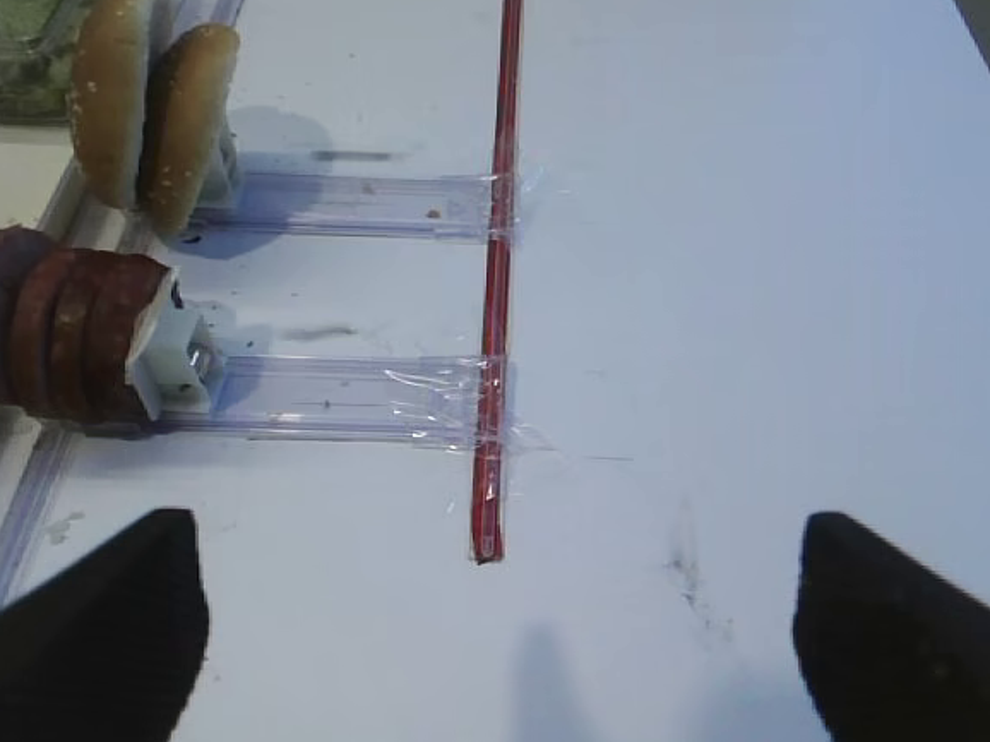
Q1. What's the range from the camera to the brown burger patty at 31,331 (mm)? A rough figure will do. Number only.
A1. 282

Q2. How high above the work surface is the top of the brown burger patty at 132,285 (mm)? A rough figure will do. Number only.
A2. 57

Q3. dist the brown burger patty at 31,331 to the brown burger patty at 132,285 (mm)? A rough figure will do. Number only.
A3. 35

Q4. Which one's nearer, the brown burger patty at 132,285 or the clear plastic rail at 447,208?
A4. brown burger patty

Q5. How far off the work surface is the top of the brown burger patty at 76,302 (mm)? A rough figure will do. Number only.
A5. 61

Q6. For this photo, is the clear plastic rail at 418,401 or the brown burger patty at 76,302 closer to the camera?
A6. brown burger patty

